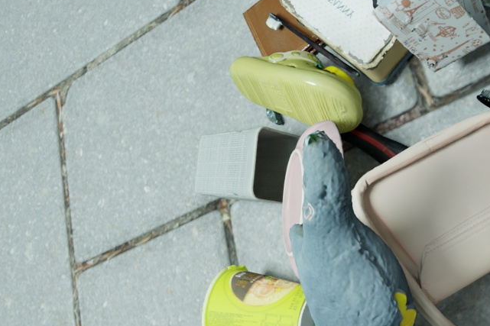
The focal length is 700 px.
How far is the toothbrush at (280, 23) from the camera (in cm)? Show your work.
Edge pixels: (267, 19), (359, 71)
Real span parallel to the image plane: about 13.3 cm
Span in pixels = sqrt((359 - 267)^2 + (71 - 19)^2) = 106 px
Depth = focal length * real span / span in pixels = 700 * 13.3 / 106 = 87.8 cm
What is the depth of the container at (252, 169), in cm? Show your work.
Edge pixels: (197, 147), (294, 147)
Real span parallel to the image plane: about 12.4 cm
Span in pixels = 294 - 197 = 97 px
Depth = focal length * real span / span in pixels = 700 * 12.4 / 97 = 89.5 cm
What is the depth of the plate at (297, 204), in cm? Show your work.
Edge pixels: (333, 121), (286, 250)
Real span parallel to the image plane: about 15.5 cm
Span in pixels = sqrt((333 - 286)^2 + (250 - 121)^2) = 137 px
Depth = focal length * real span / span in pixels = 700 * 15.5 / 137 = 79.2 cm
